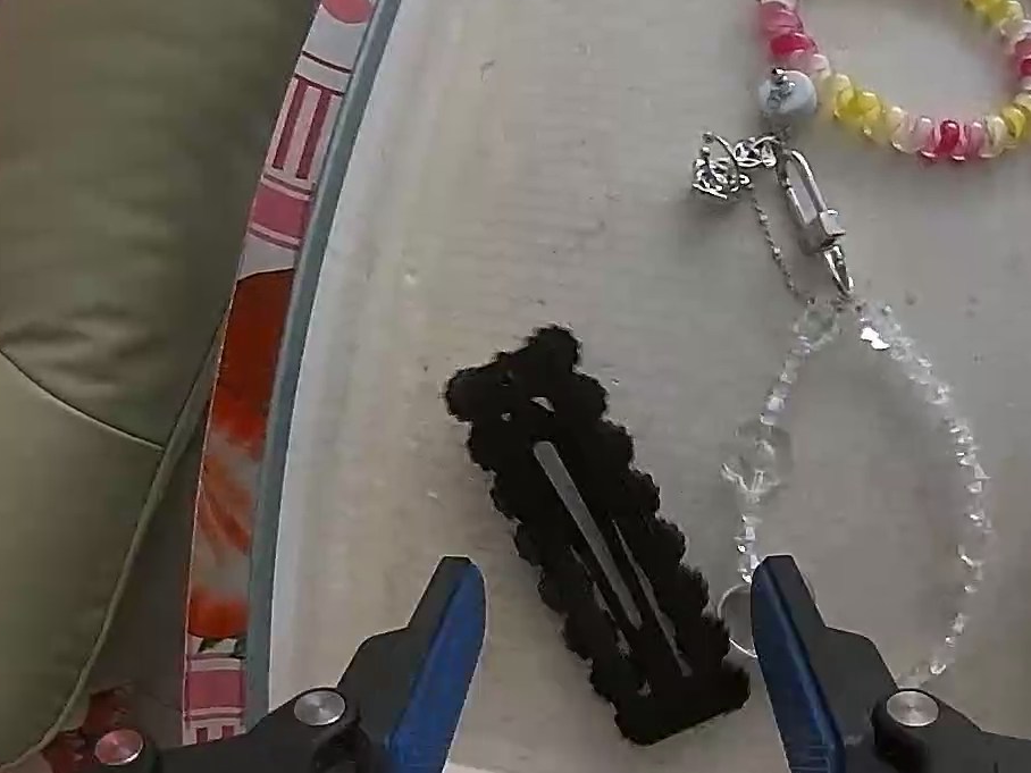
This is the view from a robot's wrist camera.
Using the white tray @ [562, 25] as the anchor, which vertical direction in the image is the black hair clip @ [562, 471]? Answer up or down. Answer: down
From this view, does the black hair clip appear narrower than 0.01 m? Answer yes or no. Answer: no
